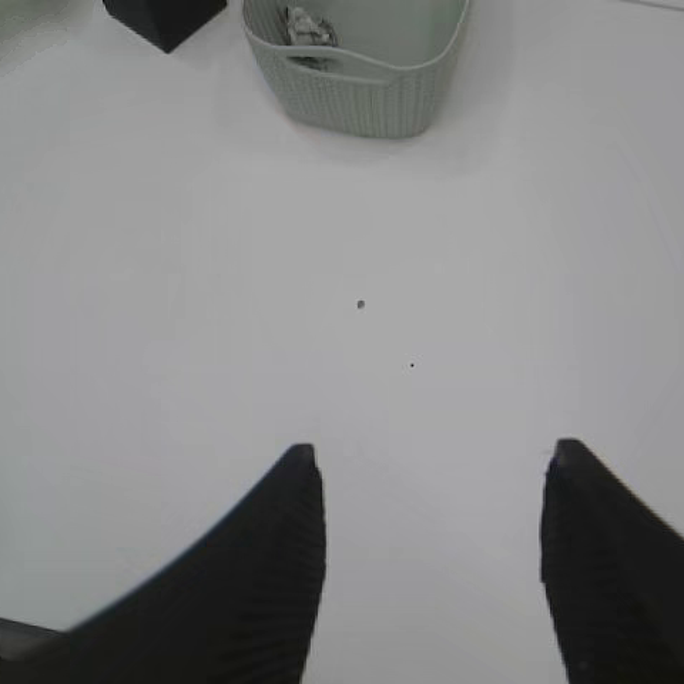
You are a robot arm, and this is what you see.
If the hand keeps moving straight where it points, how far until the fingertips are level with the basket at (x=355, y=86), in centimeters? 40.4
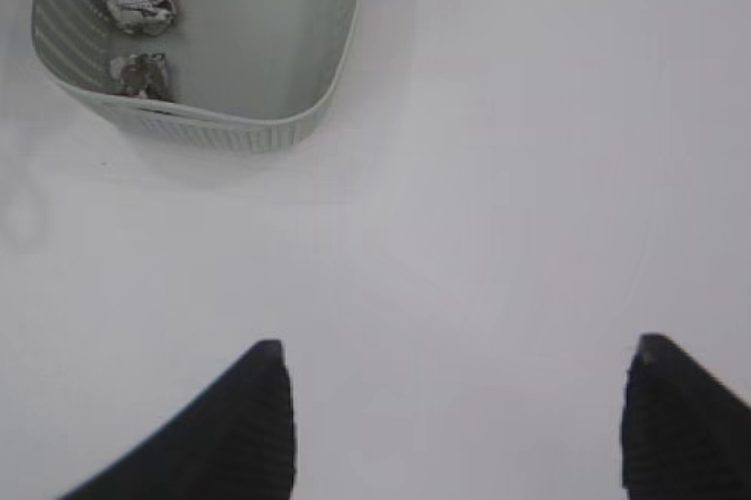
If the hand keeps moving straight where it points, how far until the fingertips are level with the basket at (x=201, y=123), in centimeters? 26.3
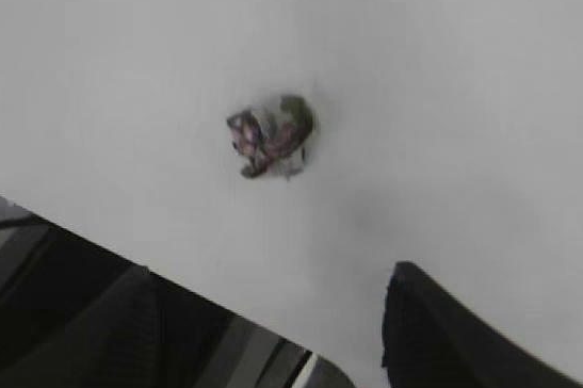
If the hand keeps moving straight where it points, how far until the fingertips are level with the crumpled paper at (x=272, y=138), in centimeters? 14.0
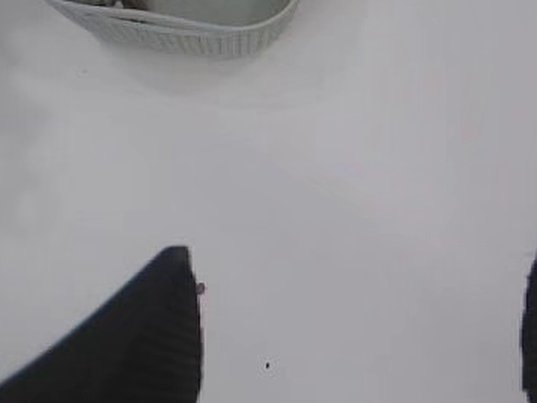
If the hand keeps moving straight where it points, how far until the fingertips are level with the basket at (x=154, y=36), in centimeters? 28.8
